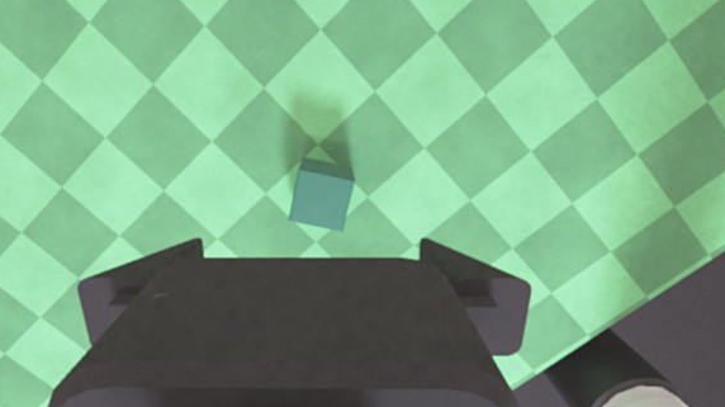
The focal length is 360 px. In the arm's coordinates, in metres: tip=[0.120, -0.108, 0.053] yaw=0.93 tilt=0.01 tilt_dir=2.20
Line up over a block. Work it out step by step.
Block: at (322, 194)
Where the gripper would land: (317, 195)
Offset right in the image: about 0.004 m
Offset up in the image: about 0.000 m
Image right, in the arm's axes = (cos(yaw), sin(yaw)) = (cos(0.93), sin(0.93)) = (0.598, 0.802)
Image up, in the arm's axes = (-sin(yaw), cos(yaw)) = (-0.802, 0.598)
Move = offset right * image right + offset up * image up = 0.004 * (0.598, 0.802) + 0.000 * (-0.802, 0.598) = (0.002, 0.003) m
Target = tip + move = (0.120, -0.108) + (0.002, 0.003) = (0.122, -0.105) m
Length of the move = sqrt(0.002^2 + 0.003^2) = 0.004 m
Lined up to begin with (within 0.02 m)? 0.004 < 0.02, so yes
